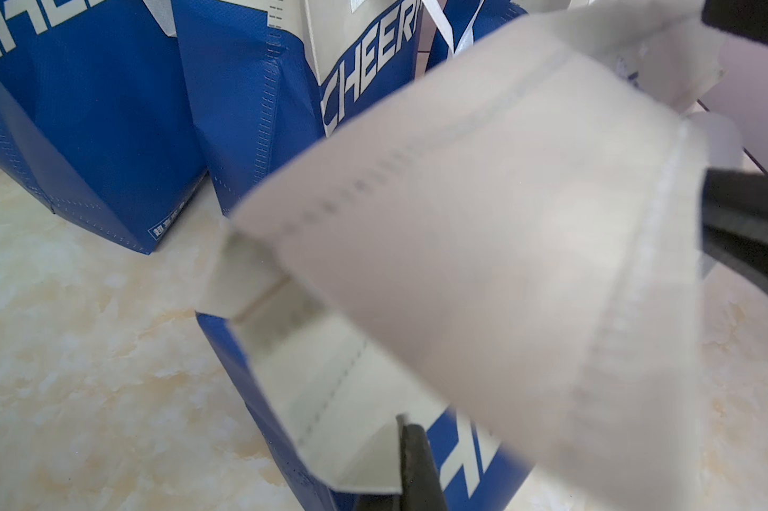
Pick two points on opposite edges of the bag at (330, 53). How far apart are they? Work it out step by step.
Real size: about 14.6 cm
Opposite edges: (186, 80), (417, 37)
Size in the image = sqrt((417 - 186)^2 + (80 - 37)^2) = 235 px
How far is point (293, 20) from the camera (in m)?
0.15
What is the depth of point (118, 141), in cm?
21.4
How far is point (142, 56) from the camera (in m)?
0.20
